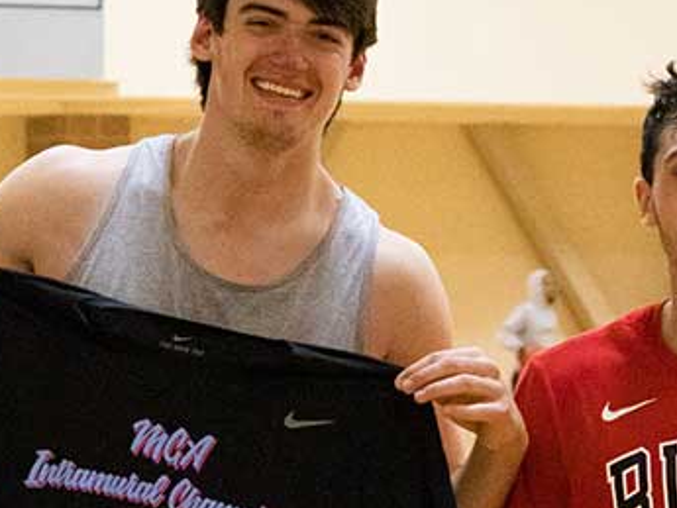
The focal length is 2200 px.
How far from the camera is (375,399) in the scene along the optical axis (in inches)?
160

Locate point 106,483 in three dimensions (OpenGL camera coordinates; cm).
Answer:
(-42, -42, -400)

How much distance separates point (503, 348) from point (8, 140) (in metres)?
4.99

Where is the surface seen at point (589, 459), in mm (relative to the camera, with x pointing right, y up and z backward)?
(449, -370, -4015)

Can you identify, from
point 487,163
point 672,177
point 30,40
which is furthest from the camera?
point 487,163

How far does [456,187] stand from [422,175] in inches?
14.9

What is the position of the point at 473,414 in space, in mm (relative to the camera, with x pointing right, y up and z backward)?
(233, -279, -3852)

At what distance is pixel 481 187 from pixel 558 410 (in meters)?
17.2

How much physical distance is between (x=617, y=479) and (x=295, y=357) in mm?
613

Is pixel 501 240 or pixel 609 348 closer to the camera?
pixel 609 348

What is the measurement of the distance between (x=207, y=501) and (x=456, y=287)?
17008mm

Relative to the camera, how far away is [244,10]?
3.89m

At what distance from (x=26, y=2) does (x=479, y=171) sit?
6.34m

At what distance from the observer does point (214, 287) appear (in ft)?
13.3

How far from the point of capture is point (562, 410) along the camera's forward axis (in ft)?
13.4

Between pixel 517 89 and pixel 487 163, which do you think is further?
pixel 487 163

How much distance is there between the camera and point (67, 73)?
16.2 metres

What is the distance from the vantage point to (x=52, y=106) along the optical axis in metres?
18.0

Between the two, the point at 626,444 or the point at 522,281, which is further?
the point at 522,281

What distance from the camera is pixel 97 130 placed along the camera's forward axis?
61.1ft

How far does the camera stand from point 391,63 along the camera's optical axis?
17.4m

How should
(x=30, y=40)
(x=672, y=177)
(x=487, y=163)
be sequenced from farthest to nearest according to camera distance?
1. (x=487, y=163)
2. (x=30, y=40)
3. (x=672, y=177)

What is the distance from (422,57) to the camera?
691 inches
